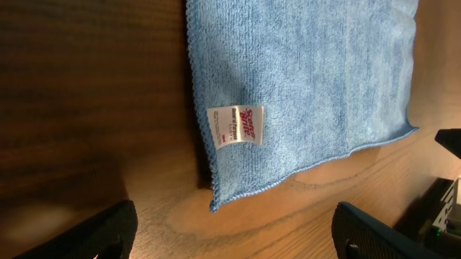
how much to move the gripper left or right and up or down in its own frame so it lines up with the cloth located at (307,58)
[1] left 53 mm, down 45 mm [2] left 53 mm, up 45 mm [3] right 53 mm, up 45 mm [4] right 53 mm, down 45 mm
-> 3
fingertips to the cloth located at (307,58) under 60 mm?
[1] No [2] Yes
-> 1
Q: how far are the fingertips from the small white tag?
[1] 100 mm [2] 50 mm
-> 2
